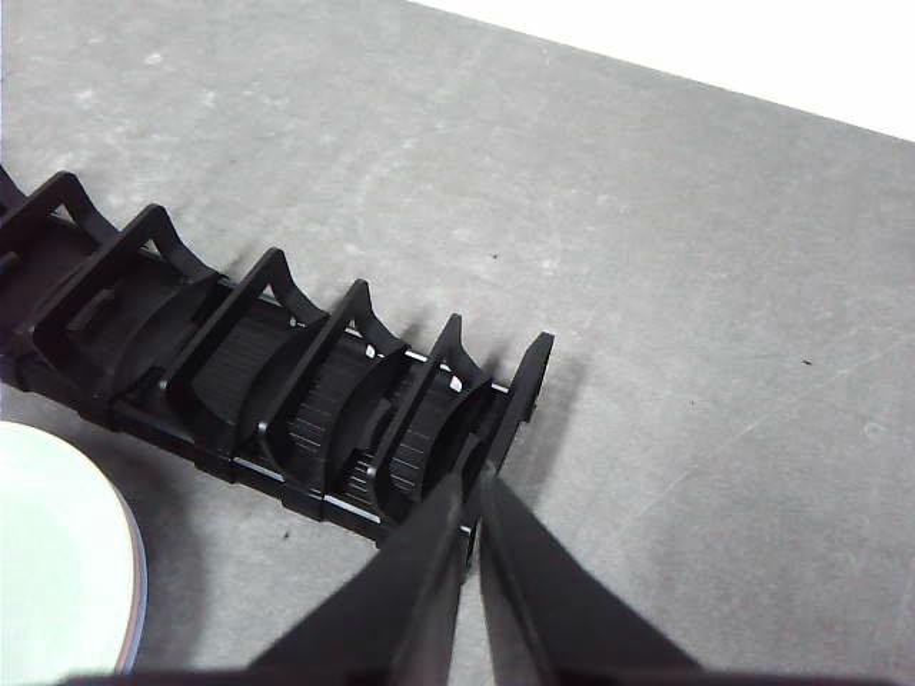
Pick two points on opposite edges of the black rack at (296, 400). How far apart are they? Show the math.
Physical size ≈ 12.9 cm
Opposite edges: (206, 470), (279, 250)
Apparent size = √((279 − 206)² + (470 − 250)²) = 232 px
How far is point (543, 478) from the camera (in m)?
0.377
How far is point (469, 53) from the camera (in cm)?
62.1
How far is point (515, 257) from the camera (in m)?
0.475
